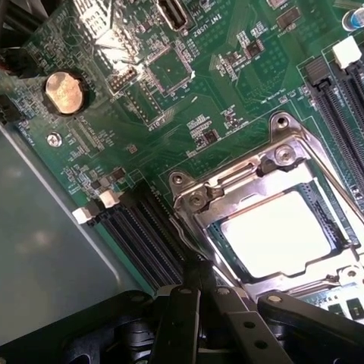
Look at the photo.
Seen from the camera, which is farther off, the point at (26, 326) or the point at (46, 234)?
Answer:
the point at (46, 234)
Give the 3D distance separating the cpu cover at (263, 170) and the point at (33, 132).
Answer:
0.122 metres
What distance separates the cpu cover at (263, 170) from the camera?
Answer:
0.137 metres
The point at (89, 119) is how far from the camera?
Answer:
0.149 metres
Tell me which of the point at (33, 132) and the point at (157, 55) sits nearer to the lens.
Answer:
the point at (157, 55)
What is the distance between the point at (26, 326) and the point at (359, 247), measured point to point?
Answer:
0.154 metres
